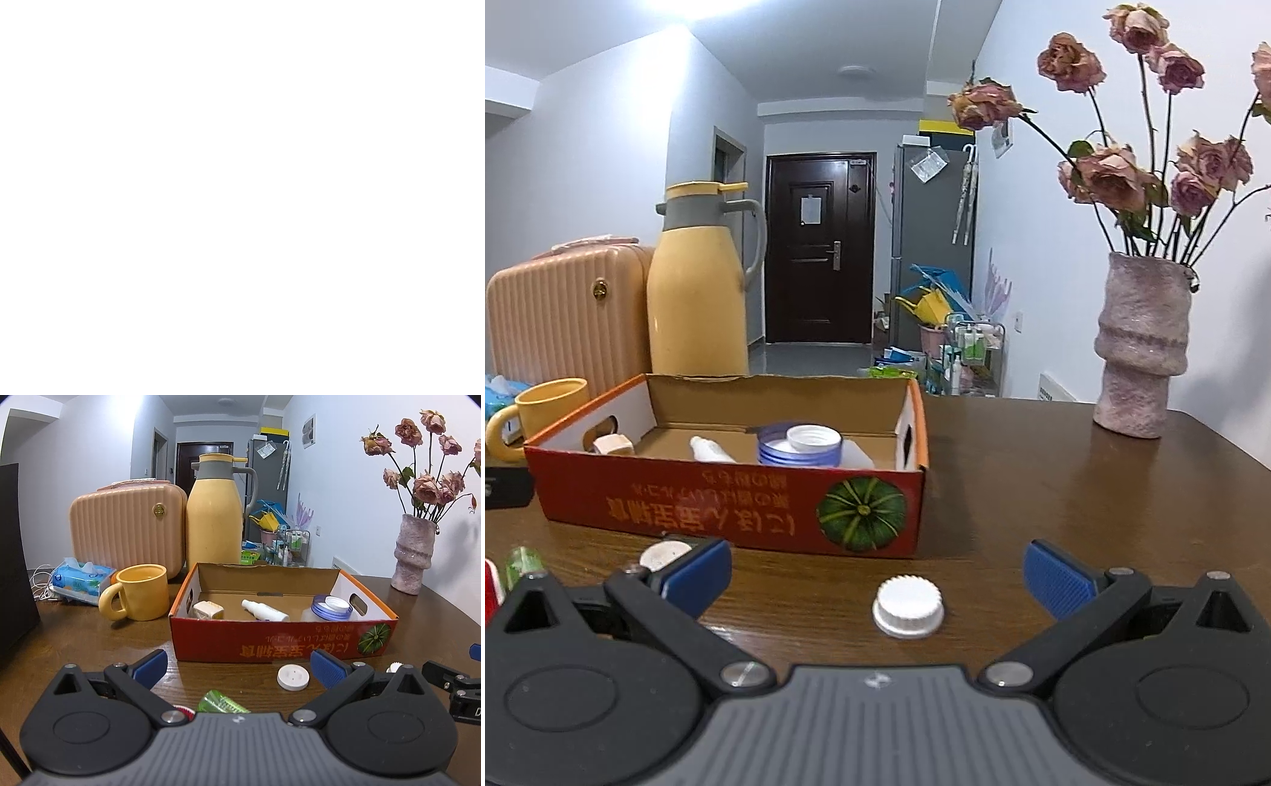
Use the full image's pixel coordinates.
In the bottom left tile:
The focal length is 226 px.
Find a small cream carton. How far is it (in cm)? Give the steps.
Position in the image: (207, 610)
Edge pixels: (193, 609), (224, 611)
Apparent size = √((224 − 193)² + (611 − 609)²) = 31 px
Actual size ≈ 4.7 cm
Depth = focal length × actual size / apparent size = 226 × 4.7 / 31 = 34.3 cm
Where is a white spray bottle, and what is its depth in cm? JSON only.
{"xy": [264, 610], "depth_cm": 37.8}
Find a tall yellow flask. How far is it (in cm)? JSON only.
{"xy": [215, 515], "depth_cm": 47.6}
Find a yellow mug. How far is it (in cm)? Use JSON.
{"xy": [142, 592], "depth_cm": 35.2}
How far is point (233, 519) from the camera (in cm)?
49.7
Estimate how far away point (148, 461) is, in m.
2.67
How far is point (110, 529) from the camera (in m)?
0.46
